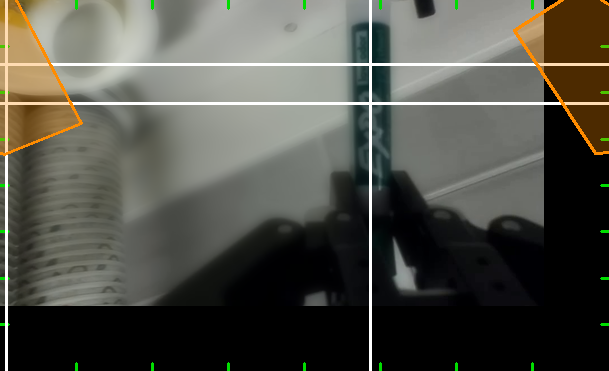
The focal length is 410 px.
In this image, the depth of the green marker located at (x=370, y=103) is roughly 16.1cm.
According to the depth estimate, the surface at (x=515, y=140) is 35.7cm from the camera.
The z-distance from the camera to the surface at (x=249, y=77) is 49.7cm.
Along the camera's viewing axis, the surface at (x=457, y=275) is 9.2cm out.
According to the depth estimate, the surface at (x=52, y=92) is 36.2cm from the camera.
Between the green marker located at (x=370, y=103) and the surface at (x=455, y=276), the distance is 8.3cm.
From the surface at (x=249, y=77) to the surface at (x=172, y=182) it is 16.0cm.
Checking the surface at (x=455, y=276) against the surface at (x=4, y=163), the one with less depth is the surface at (x=455, y=276).
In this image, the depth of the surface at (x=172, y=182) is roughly 51.8cm.
